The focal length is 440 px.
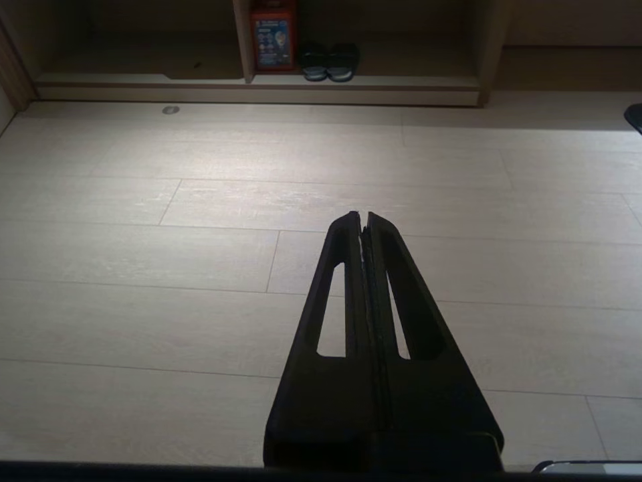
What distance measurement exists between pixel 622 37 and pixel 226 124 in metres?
1.65

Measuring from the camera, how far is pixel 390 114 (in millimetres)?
1478

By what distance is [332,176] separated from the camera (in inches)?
49.15

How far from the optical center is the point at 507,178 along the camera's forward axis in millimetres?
1220

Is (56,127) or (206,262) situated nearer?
(206,262)

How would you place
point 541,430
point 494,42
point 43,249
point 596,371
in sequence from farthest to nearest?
point 494,42
point 43,249
point 596,371
point 541,430

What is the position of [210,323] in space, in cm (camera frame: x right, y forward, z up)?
(-23.1, 90.8, -17.1)

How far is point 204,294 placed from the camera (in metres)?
0.96

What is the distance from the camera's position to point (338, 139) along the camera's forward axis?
1382 millimetres

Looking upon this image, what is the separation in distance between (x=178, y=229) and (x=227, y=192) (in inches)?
7.15

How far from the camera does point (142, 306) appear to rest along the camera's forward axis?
94.7 centimetres

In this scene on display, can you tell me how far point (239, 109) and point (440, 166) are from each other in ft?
2.39

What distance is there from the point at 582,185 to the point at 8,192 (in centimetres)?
162.0

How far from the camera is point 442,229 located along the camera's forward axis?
1.08m

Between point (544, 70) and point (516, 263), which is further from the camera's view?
point (544, 70)

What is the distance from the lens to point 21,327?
0.92m

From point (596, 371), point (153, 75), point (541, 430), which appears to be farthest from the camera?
point (153, 75)

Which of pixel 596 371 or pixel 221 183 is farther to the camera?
pixel 221 183

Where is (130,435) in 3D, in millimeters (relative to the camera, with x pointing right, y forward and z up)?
(-333, 749, -339)

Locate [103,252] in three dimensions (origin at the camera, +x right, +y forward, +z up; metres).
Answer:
(-0.533, 1.064, -0.027)

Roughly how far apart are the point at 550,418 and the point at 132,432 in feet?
2.39

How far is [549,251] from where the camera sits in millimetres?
1019

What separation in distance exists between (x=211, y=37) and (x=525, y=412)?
1.75 metres
